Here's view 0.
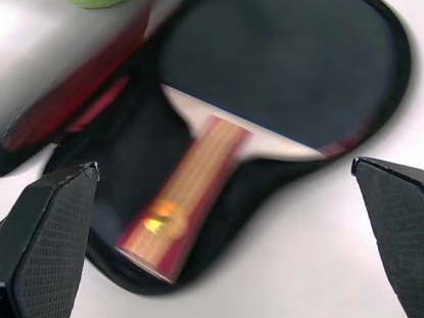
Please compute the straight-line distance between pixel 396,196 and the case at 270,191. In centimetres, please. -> Close to 15.2 cm.
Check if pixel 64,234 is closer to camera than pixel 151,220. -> Yes
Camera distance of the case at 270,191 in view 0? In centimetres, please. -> Close to 24.2 cm.
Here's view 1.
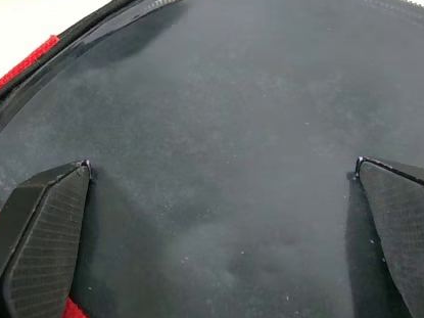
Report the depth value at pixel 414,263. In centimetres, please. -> I'd say 8.0 cm.
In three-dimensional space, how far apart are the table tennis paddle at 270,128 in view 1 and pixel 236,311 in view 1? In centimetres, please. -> Around 4.9 cm, point to point.
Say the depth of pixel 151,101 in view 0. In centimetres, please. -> I'd say 26.6 cm.
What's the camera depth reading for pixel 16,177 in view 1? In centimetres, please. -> 9.9 cm or so.
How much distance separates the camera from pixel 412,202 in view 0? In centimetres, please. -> 8.4 cm, roughly.
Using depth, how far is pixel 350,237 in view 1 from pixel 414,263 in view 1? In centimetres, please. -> Around 1.8 cm.
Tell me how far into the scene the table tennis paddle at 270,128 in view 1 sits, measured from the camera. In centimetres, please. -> 11.3 cm or so.
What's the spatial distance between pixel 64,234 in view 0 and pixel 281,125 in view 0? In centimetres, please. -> Close to 19.5 cm.
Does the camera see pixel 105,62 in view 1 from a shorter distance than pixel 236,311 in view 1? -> No
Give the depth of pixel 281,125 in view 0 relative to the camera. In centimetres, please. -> Pixel 281,125 in view 0 sits about 25.7 cm away.
